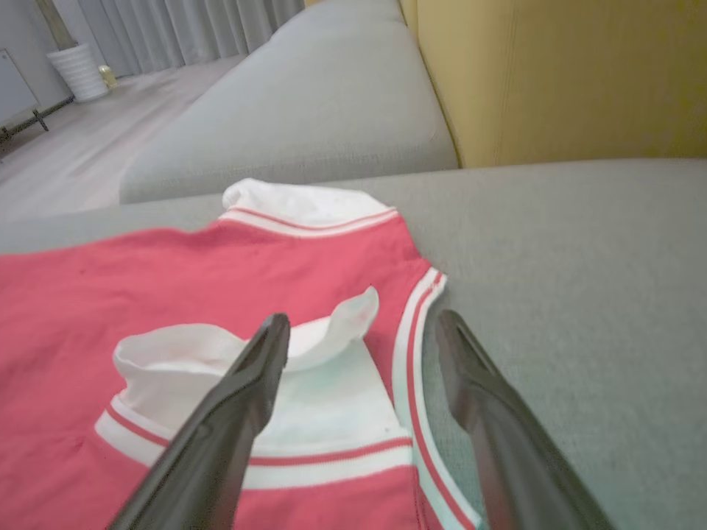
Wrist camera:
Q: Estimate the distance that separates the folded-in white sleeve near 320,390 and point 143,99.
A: I get 319.2cm.
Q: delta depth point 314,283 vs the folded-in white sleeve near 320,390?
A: 6.2cm farther.
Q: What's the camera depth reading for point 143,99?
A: The depth is 269.5cm.
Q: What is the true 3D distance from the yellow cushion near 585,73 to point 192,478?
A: Estimated: 50.2cm.
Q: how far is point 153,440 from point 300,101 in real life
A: 62.3cm or so.
